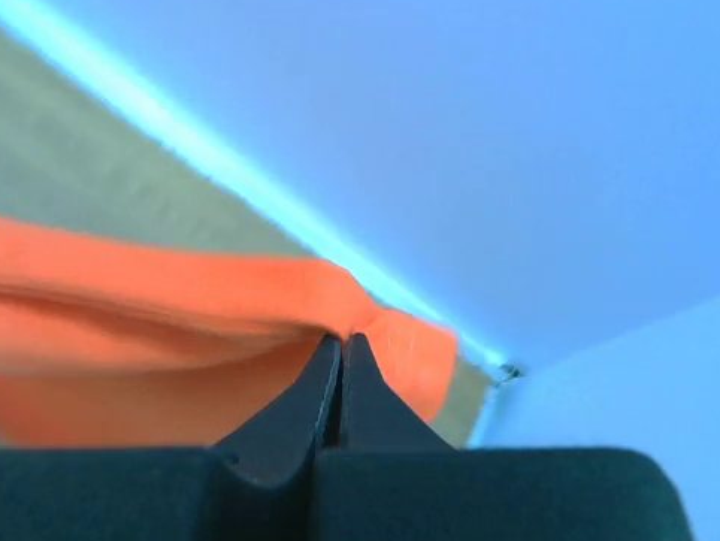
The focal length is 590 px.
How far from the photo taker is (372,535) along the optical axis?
3.1 centimetres

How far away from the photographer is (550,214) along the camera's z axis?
0.57 meters

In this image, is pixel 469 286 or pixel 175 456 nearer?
pixel 175 456

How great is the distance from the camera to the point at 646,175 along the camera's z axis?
48.8 centimetres

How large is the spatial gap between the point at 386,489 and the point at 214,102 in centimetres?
70.0

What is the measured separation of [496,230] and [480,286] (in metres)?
0.10

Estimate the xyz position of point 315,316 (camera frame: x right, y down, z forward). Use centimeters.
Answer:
(-1.2, 1.2, 16.1)

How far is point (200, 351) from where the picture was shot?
0.617 feet

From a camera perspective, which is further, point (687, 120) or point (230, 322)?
point (687, 120)

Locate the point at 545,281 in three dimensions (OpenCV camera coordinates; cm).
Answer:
(20.1, 1.2, 63.7)

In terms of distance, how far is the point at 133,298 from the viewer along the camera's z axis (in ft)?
0.59

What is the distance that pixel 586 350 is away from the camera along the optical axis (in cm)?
67.5

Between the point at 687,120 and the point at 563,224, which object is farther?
the point at 563,224

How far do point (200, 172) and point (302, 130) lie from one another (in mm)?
125

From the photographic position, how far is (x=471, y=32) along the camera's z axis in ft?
1.56

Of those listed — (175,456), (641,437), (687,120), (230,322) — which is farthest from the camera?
(641,437)

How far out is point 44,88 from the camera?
628 millimetres

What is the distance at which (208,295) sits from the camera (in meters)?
0.17

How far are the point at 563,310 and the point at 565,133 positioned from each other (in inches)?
9.04

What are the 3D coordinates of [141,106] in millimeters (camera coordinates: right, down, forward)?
(-250, -187, 675)

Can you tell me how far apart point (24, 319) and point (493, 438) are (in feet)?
1.90

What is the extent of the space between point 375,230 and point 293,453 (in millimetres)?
638

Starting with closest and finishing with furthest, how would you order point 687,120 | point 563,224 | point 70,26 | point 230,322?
1. point 230,322
2. point 687,120
3. point 563,224
4. point 70,26
